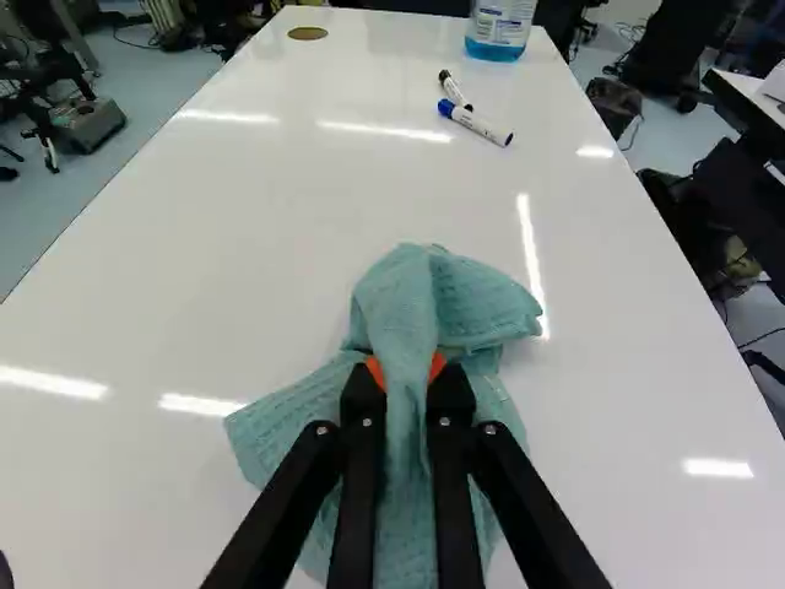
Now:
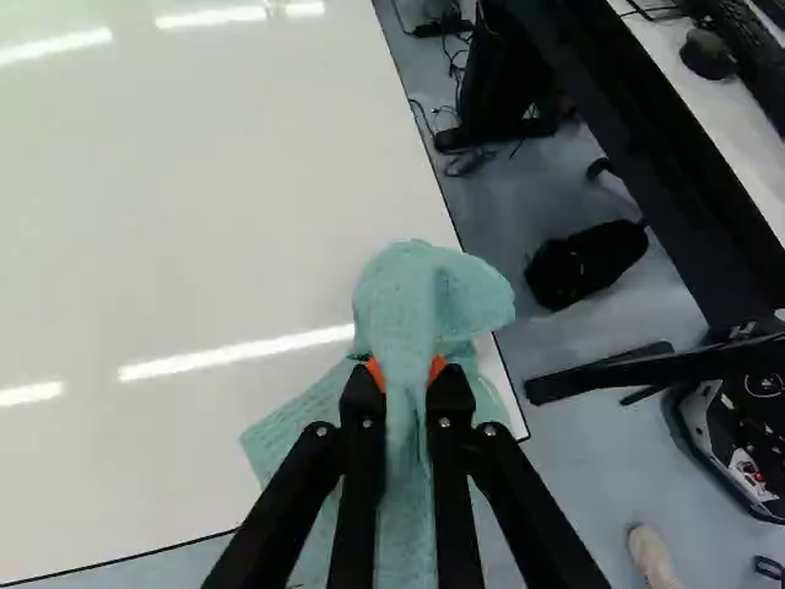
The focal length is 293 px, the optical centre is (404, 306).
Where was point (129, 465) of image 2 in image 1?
out of view
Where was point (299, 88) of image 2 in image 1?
[585, 303]
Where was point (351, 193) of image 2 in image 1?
[699, 528]
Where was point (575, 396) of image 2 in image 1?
out of view
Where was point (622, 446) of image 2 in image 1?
out of view
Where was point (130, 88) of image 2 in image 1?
[370, 249]
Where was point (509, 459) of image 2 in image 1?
on the gripper
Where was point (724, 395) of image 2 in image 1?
out of view
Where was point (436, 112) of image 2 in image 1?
hidden
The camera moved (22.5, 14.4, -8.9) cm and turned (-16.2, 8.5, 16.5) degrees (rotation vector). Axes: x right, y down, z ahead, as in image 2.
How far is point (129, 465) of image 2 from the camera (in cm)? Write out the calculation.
Match in image 1: out of view, so can't triangulate
Depth by eye ≈ 21.4 cm
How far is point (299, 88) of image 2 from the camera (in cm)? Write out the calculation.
Match in image 1: (585, 303)
Lens distortion: small
Corrected for the turn = (585, 303) rotated by (16.2, -8.5, -16.5) degrees = (520, 176)
Parallax in x = 520 − 299 = 221 px
Pixels from centre = 520 − 404 = 116 px
Depth = (focal length × move right − pixels from centre × move ahead) ÷ parallax = (293 × 22.5 − 116 × (-8.9)) ÷ 221 = (6592.5 − (-1032.4)) ÷ 221 = 7624.9 ÷ 221 = 34.5 cm
